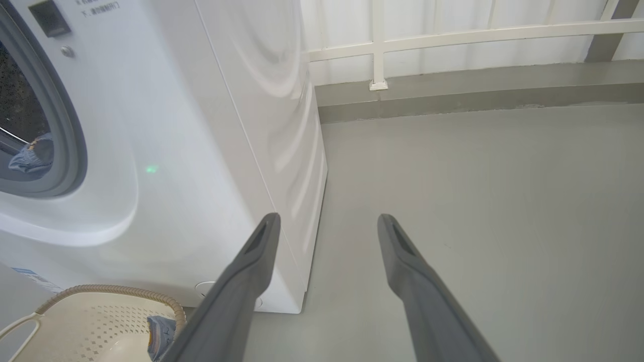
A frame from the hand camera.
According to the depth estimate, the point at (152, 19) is 148 millimeters from the camera.
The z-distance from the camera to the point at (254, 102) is 274 millimeters.
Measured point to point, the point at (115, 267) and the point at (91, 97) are 294 millimeters apart.
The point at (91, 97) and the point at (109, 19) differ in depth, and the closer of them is the point at (109, 19).
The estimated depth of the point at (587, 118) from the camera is 769 millimeters.
